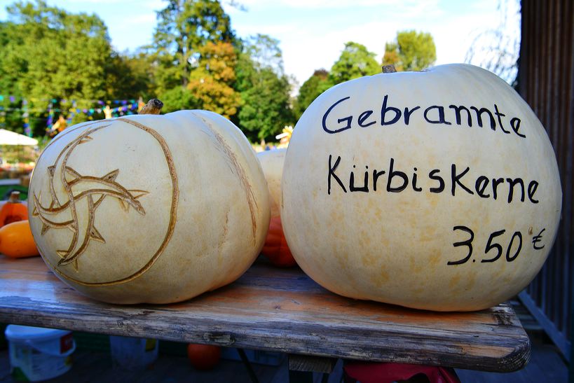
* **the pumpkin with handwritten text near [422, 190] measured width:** 0.37 m
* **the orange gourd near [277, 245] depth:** 1.09 m
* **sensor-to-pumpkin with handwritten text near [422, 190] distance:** 0.80 m
